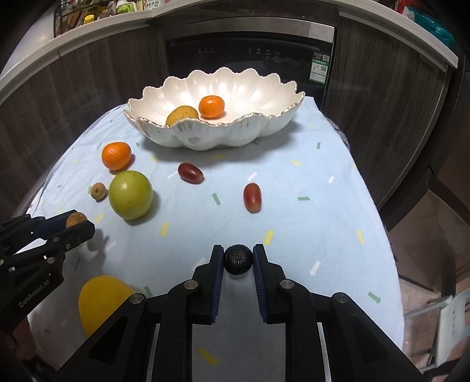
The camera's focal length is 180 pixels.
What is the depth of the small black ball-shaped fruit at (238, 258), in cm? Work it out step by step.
True span ≈ 2.1 cm
Edge pixels: (238, 244), (238, 275)
Span in the image = 275 - 244 = 31 px
Distance = focal length · true span / span in the image = 180 · 2.1 / 31 = 12.2 cm
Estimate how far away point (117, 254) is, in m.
0.143
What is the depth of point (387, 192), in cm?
45.8
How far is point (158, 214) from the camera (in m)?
0.174
